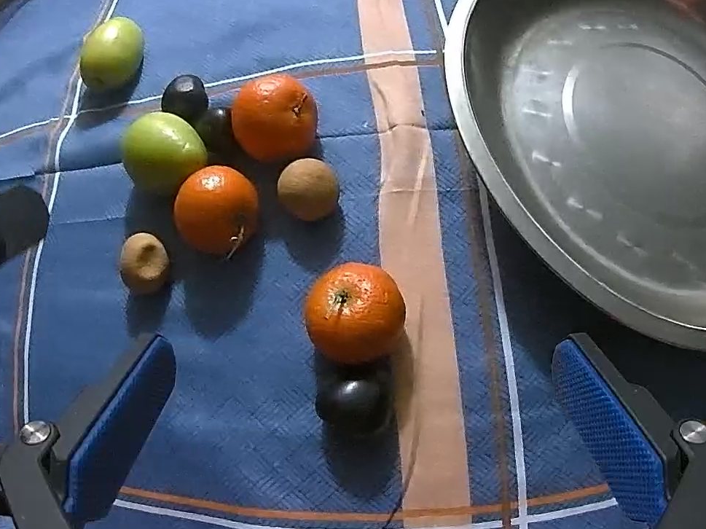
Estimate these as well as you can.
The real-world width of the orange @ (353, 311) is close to 0.04 m.
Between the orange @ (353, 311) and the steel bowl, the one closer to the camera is the orange.
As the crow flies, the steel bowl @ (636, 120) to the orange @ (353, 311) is 0.17 m.
